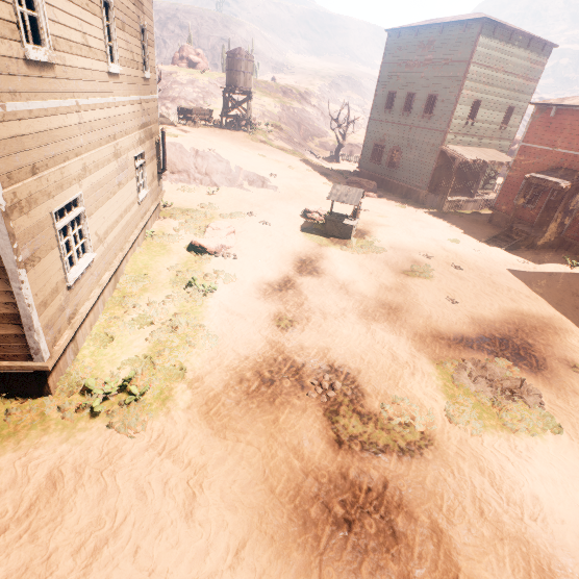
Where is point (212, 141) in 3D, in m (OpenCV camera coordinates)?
(-6.14, -11.85, 26.40)

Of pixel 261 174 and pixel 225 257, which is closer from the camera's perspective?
pixel 225 257

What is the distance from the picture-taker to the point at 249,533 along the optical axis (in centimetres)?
493

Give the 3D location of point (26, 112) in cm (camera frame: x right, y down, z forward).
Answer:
(-405, -272, 502)

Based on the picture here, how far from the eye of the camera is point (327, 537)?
5037 mm

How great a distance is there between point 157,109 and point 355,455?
15158 millimetres

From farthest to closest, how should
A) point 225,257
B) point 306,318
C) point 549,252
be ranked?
point 549,252 → point 225,257 → point 306,318

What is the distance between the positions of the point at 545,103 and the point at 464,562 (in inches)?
904

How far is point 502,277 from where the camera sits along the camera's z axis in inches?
577

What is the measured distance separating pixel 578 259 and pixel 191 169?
22.0m

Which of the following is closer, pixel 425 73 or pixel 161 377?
pixel 161 377

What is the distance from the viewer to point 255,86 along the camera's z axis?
1905 inches

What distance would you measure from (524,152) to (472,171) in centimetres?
602

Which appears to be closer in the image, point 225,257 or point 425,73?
point 225,257

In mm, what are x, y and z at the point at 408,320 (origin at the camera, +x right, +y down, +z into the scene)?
(3738, 960, 10586)

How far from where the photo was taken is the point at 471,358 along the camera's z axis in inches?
364

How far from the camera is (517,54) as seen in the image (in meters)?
22.4

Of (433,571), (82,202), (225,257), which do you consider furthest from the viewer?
(225,257)

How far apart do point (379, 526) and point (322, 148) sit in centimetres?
4606

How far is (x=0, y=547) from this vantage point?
4.35m

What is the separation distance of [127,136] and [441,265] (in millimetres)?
13131

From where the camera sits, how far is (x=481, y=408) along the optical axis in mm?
7732

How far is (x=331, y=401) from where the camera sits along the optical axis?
24.1 feet
